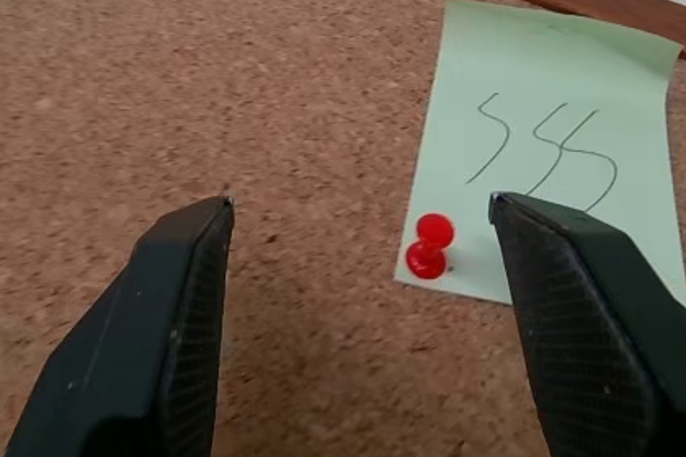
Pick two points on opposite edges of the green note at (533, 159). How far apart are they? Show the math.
Physical size ≈ 5.1 cm
Endpoints: (421, 143), (672, 180)
Apparent size = √((672 − 421)² + (180 − 143)²) = 254 px
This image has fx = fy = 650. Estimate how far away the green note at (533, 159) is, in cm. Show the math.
Depth = focal length × physical size / apparent size = 650 × 5.1 / 254 = 13.1 cm
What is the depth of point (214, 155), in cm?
13.5
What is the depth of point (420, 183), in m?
0.130
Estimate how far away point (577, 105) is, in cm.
14.3
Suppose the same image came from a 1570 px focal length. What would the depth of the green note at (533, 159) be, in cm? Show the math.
Depth = focal length × physical size / apparent size = 1570 × 5.1 / 254 = 31.5 cm
